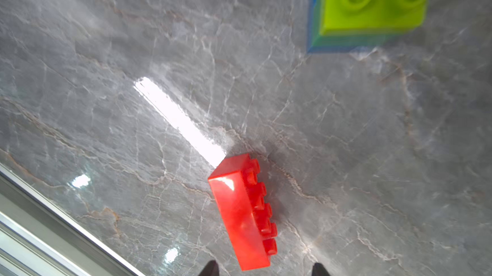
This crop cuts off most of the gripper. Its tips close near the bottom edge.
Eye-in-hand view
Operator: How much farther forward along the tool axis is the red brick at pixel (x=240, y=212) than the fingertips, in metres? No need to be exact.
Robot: 0.02 metres.
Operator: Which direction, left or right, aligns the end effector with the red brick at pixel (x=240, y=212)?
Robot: Left.
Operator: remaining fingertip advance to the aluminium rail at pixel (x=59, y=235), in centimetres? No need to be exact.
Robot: 6 centimetres.
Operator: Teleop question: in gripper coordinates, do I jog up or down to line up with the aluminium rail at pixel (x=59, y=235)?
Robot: Down.
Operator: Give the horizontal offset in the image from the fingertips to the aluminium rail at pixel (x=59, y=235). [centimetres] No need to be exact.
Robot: 18 centimetres to the left.
